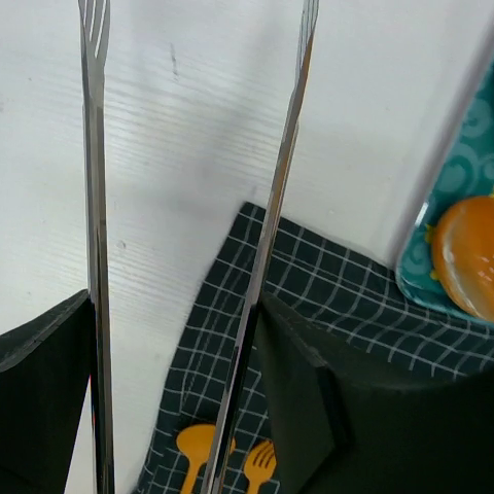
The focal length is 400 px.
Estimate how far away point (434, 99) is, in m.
0.235
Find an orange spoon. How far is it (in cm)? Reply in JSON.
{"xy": [195, 439], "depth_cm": 28.6}
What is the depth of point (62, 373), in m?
0.109
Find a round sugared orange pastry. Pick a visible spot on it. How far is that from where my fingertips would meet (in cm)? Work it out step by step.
Where the fingertips would meet: at (177, 299), depth ~ 14.9 cm
Round sugared orange pastry: at (479, 241), depth ~ 22.0 cm
Ahead = object depth - fingertip depth = 22.0 - 14.9 = 7.1 cm
Right of the fingertips ~ 16.4 cm
Down from the fingertips ~ -2.4 cm
Distance = sqrt(ahead**2 + right**2 + down**2) = sqrt(7.1**2 + 16.4**2 + (-2.4)**2) = 18.0 cm
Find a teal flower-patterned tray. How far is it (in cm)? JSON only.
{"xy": [469, 172], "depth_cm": 24.3}
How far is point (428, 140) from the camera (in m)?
0.241
